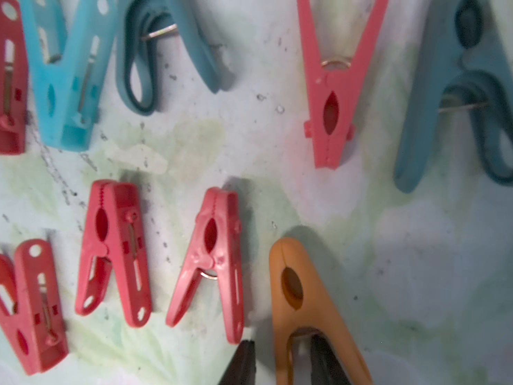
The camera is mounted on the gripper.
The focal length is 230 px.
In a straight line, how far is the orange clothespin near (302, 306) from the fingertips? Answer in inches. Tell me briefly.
About 1.0 in.
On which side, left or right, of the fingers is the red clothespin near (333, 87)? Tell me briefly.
It's right for the red clothespin near (333, 87).
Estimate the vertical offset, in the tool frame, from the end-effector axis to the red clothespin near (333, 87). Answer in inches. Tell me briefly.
Nudge it 3.5 in up.
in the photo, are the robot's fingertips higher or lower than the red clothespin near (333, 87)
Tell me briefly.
In the photo, the robot's fingertips appear lower than the red clothespin near (333, 87).
